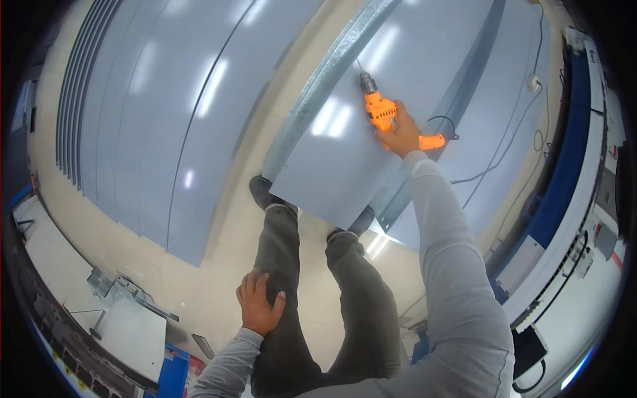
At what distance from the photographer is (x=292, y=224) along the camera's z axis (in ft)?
2.577

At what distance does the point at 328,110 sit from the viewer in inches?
132.21

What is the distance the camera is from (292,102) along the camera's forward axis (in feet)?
2.346

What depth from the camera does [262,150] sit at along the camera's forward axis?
2.559 ft

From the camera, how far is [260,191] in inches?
32.13

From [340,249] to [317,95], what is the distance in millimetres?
603

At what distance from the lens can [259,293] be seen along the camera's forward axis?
17.28 inches

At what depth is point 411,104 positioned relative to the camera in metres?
1.801

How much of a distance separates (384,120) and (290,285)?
0.550 m

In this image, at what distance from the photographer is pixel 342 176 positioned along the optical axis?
602 millimetres

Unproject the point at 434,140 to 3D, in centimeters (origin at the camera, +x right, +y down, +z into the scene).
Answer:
(34.3, -15.8, 53.5)

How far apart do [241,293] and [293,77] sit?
73.7cm

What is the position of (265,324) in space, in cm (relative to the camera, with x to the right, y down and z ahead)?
(-13.0, 30.9, 39.7)

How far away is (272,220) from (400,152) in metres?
0.516

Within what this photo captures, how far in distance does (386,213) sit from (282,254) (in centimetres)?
51.2

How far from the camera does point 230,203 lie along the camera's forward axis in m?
0.856

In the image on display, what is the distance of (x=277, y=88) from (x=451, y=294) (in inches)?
31.59

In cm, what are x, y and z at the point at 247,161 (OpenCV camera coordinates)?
(-30.1, -12.8, 79.6)
